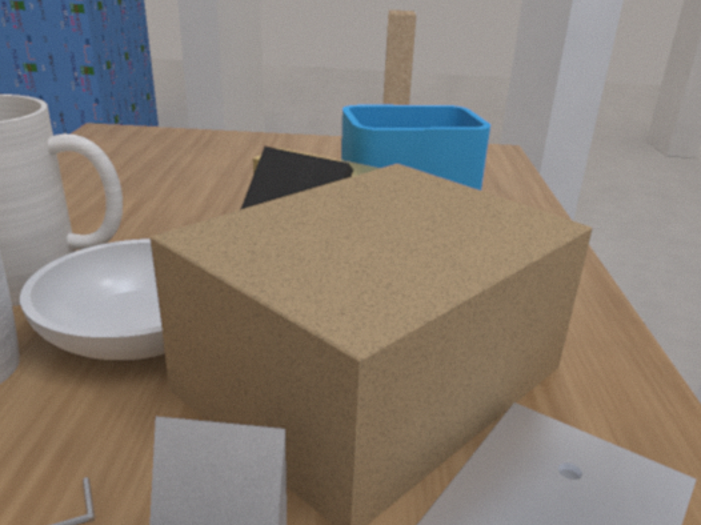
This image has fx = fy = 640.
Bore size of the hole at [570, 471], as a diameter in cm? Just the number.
1
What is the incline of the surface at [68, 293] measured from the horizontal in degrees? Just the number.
49
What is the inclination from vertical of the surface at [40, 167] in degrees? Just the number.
0
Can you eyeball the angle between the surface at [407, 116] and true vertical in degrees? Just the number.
0
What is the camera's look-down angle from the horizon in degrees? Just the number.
26
